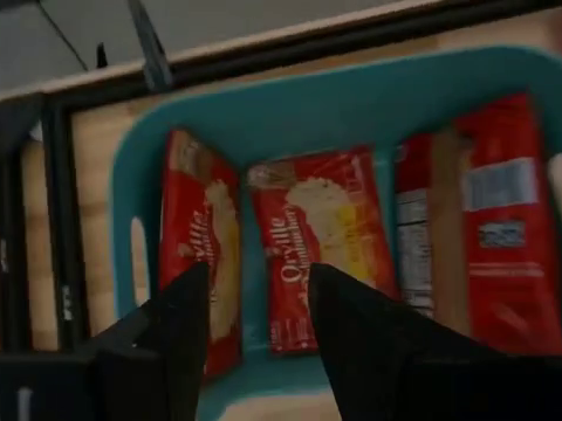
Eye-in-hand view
the popcorn bag at column 200, row 180 sideways distance from gripper - left by 3.1cm
the red packet at column 511, row 237 offset left or right - right by 16.1cm
